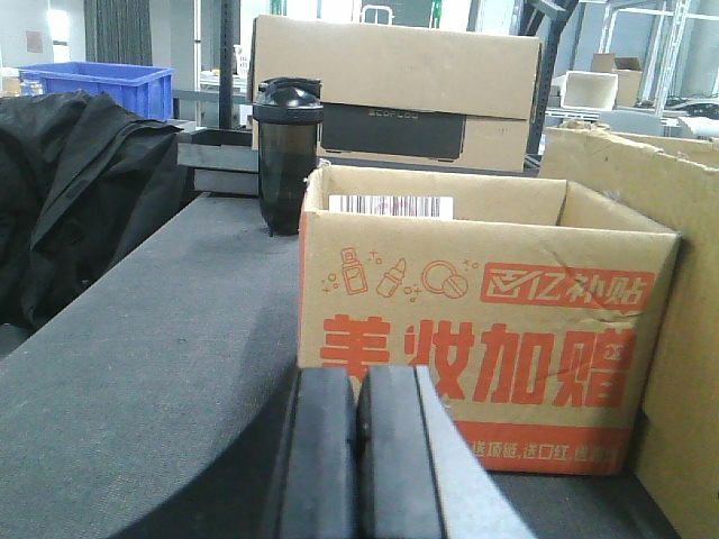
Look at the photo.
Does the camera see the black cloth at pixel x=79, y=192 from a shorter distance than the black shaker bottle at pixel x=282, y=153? No
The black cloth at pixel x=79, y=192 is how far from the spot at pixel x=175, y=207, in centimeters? ~17.0 centimeters
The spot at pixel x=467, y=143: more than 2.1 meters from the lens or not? No
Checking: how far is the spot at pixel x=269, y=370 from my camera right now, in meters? ~0.429 meters
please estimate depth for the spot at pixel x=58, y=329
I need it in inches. ~18.9 inches
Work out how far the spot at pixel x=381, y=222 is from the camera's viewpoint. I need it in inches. ~11.2 inches
